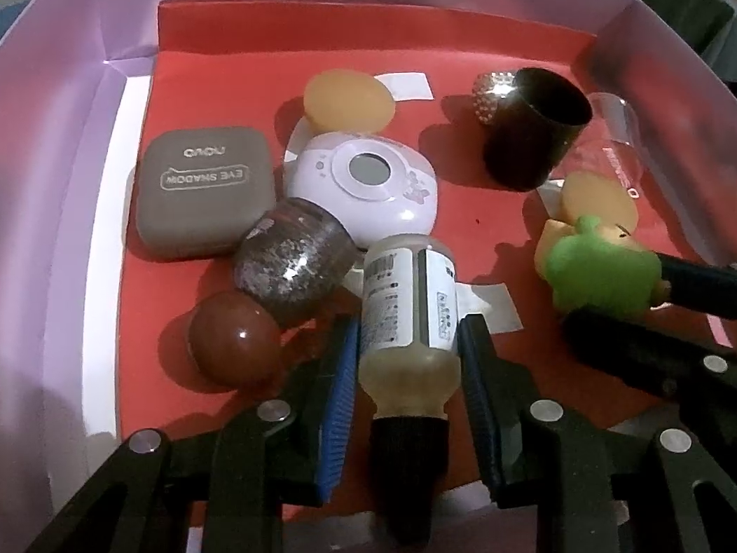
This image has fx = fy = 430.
### Taking x as the pixel column, increasing rightward, which object would argmin over x return: the small bottle at (x=408, y=311) or the grey eye shadow compact at (x=204, y=192)?
the grey eye shadow compact

### If the glitter ball at (x=295, y=258) were in the middle of the frame, which direction, right or left, would the camera turn to put the small bottle at (x=408, y=311) there instead?
right

### If a list named the brown ball at (x=234, y=339) as the bulky one and the grey eye shadow compact at (x=204, y=192) as the compact one, would the list contain an error?
yes

